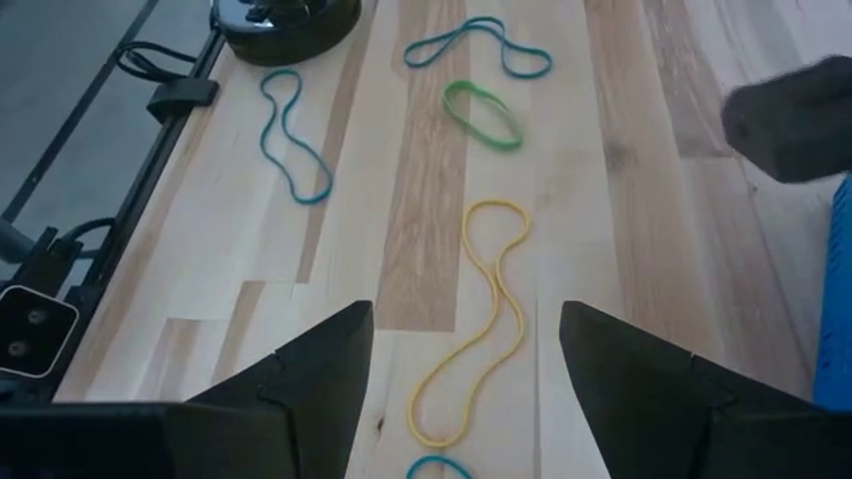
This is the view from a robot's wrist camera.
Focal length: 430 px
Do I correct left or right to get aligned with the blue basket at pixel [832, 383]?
right

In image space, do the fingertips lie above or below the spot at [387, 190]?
below

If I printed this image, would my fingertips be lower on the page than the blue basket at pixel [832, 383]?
no

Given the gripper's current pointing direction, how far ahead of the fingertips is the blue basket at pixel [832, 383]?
4.8 centimeters

